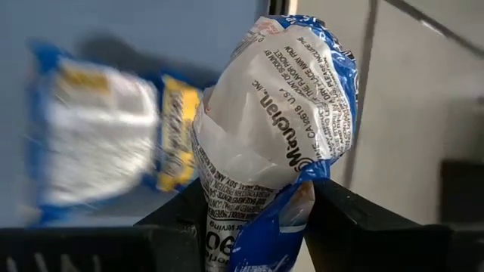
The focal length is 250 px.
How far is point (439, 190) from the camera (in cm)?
196.9
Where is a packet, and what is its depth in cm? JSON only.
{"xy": [274, 121], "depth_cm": 6.4}
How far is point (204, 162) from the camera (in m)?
0.07
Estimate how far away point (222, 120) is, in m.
0.07
